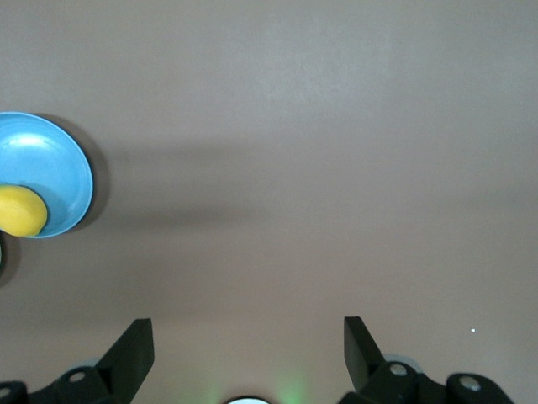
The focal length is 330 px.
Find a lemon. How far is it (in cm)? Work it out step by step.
Position in the image: (18, 210)
Edge pixels: (23, 187), (23, 236)
Size in the image = 236 - 187 = 49 px
Physical size ≈ 7.6 cm
Depth = focal length · physical size / size in the image = 330 · 7.6 / 49 = 51.2 cm
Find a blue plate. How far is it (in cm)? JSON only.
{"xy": [47, 161], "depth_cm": 50.8}
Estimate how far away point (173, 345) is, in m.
0.62
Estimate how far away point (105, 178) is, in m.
0.53
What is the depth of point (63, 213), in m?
0.53
